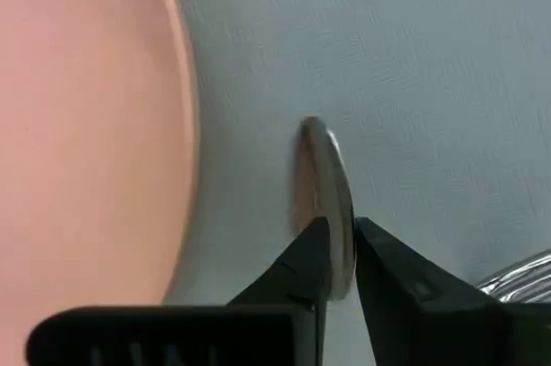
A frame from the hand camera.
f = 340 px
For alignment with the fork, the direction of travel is right.
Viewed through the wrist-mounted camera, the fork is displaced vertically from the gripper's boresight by 1.1 inches down.
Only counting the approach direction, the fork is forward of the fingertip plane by 0.4 inches.
